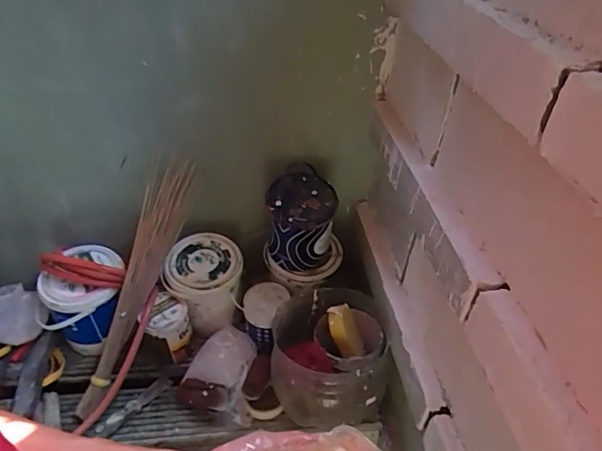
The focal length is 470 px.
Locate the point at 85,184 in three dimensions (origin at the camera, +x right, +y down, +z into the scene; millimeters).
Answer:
(-472, -90, 1037)

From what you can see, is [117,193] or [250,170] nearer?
[117,193]

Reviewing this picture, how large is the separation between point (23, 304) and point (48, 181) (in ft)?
0.95

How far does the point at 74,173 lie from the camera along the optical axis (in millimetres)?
1028

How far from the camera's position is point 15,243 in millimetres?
1067

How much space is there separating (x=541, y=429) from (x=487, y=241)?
0.817 ft

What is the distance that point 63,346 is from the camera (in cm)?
109.1

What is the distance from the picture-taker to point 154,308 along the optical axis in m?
1.04

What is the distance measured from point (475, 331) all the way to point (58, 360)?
35.69 inches

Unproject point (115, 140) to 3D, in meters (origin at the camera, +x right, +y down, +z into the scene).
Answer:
(-0.385, -0.177, 0.984)

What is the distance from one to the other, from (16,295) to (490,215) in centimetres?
92.8

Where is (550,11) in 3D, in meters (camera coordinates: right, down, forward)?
(0.261, -0.224, 0.495)

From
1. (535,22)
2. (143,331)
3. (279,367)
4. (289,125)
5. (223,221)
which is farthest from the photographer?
(223,221)

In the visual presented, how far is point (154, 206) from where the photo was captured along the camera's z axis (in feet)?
3.35

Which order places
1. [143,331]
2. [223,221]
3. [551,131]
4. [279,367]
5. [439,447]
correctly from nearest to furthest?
[551,131] → [439,447] → [279,367] → [143,331] → [223,221]

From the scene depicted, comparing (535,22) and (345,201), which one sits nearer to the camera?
(535,22)

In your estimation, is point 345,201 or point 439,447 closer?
point 439,447

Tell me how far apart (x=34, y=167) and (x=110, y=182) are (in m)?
0.16

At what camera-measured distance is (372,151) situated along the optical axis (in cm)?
108.2

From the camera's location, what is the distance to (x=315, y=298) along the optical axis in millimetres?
1042

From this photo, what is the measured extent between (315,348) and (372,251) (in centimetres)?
27.9

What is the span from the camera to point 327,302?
3.418 ft

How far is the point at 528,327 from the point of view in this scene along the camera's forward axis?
0.55 metres
